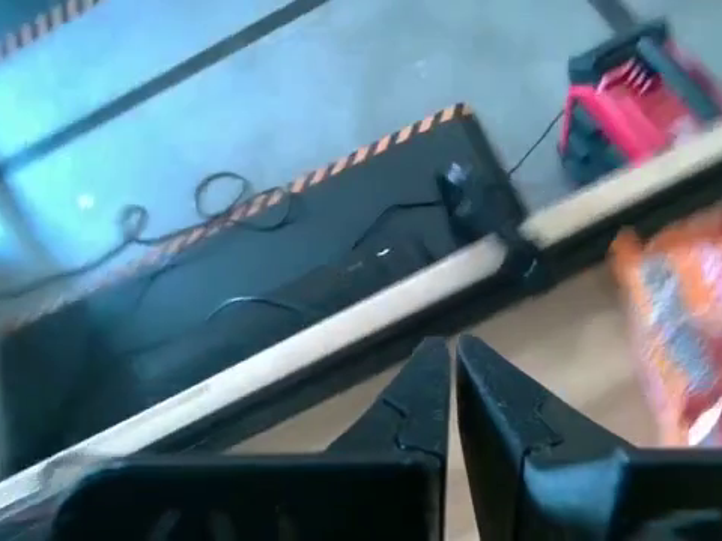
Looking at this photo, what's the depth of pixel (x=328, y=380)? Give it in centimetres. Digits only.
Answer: 28.4
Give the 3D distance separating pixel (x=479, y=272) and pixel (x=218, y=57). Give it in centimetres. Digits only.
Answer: 151.3
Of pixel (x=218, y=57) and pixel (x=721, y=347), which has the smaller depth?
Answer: pixel (x=721, y=347)
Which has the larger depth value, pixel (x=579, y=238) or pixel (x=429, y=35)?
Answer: pixel (x=429, y=35)
